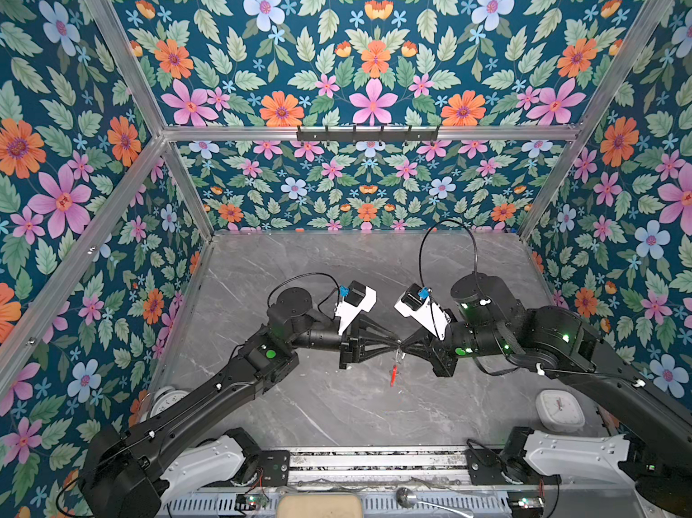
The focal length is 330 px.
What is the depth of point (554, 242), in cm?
110.4
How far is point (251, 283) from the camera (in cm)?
109.2
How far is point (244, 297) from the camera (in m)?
1.058
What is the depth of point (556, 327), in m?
0.418
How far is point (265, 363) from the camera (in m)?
0.536
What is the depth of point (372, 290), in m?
0.563
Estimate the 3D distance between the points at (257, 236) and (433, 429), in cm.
85.1
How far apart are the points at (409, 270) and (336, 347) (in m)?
0.599
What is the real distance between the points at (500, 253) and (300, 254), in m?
0.706
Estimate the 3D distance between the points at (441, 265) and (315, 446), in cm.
68.3
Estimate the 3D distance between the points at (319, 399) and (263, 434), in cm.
15.4
